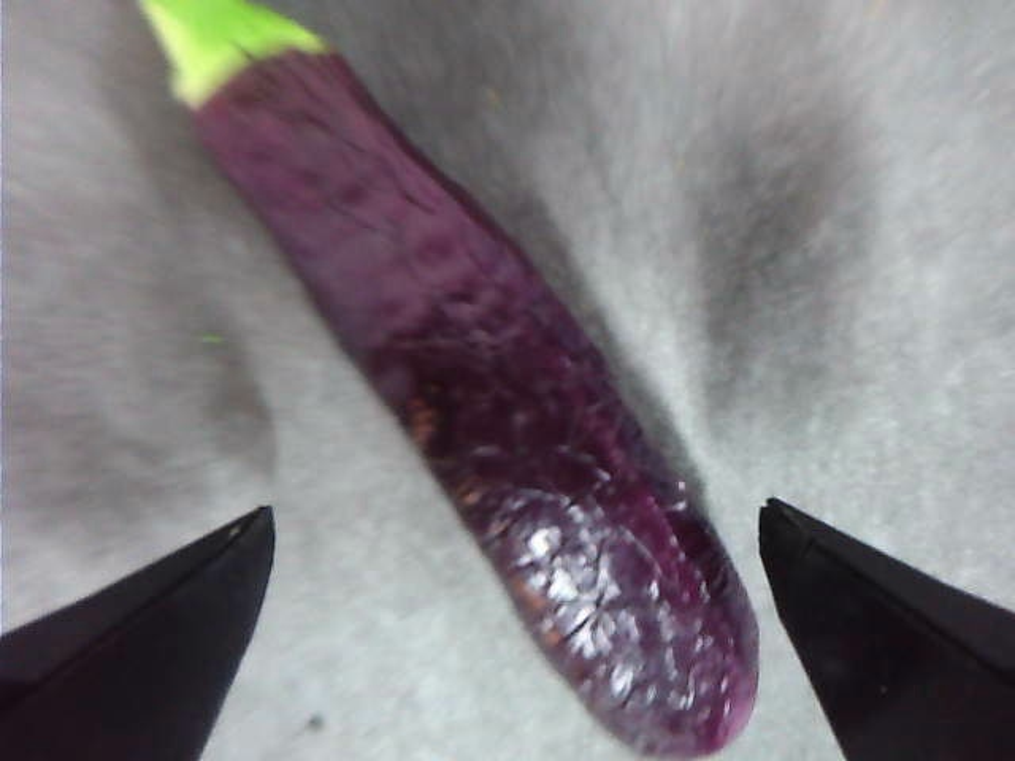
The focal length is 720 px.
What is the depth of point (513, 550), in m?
0.12
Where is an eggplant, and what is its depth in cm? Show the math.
Position in the image: (619, 574)
Edge pixels: (387, 403), (553, 292)
Apparent span = sqrt((553 - 387)^2 + (403 - 292)^2) = 200 px
True span ≈ 3.5 cm
Depth = focal length * true span / apparent span = 720 * 3.5 / 200 = 12.6 cm
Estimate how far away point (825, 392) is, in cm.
16.4
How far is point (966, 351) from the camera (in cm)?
16.6
